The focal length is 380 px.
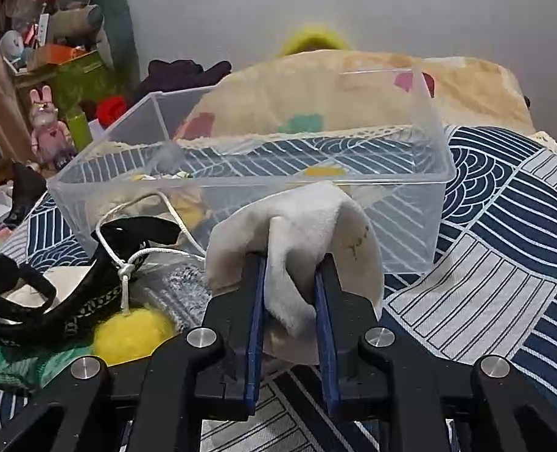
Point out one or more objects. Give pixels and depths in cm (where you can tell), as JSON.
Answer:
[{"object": "patterned bed", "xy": [526, 233], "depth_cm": 20.2}, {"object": "clear bin", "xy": [423, 197]}]

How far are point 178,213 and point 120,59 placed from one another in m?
1.701

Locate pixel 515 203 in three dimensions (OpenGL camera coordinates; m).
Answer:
(0.161, 0.011, -0.220)

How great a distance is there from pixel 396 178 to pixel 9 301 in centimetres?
21.2

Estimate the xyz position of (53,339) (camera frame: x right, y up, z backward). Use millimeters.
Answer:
(-123, -67, -176)

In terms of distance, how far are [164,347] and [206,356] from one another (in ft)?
0.033

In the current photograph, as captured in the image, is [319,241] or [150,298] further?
[150,298]

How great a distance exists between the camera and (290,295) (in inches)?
3.99

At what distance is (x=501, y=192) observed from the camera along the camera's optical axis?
22.9 centimetres

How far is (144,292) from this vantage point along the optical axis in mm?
180

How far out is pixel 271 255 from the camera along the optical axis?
0.103m

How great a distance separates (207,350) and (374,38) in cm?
158.7

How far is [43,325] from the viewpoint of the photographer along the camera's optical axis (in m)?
0.170

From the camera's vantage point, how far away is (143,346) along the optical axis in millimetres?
162

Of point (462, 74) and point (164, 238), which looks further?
point (462, 74)

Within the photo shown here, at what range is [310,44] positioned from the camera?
145.2 cm

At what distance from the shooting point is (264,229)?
0.111 m

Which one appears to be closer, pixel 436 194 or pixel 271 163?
pixel 436 194
